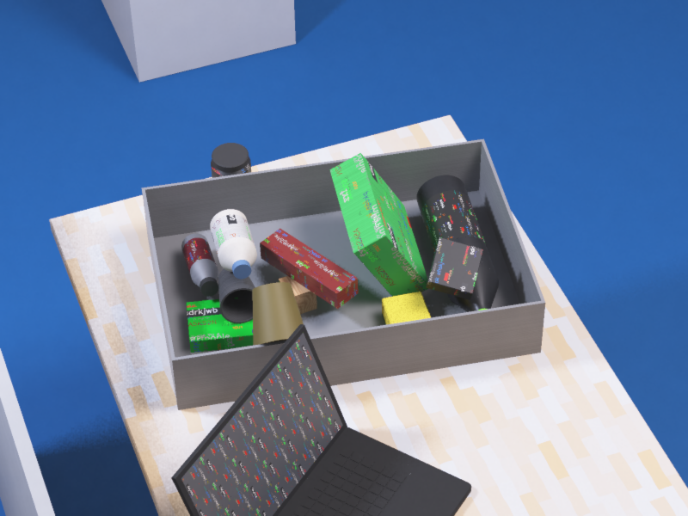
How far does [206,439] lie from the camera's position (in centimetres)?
264.9

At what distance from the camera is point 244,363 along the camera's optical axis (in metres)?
2.909

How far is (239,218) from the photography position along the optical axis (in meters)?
3.074

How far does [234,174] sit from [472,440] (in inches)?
25.82

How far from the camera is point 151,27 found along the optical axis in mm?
4397

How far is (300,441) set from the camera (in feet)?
9.255

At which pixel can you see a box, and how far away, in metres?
(309,268), 3.051 metres

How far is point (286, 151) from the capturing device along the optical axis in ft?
14.168

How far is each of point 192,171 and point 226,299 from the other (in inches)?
48.88

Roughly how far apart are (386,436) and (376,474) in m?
0.088

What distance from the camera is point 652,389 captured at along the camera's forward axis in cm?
379.3

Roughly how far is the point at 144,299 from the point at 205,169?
3.877 ft

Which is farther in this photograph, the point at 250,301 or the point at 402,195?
the point at 402,195

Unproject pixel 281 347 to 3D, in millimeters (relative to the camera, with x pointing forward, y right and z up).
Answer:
(2774, -94, -134)

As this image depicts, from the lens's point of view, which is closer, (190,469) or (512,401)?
(190,469)

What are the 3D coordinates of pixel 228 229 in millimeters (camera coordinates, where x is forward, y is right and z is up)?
(3047, -191, 47)

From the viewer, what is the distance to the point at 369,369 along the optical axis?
297.8 cm

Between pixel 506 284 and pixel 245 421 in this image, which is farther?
pixel 506 284
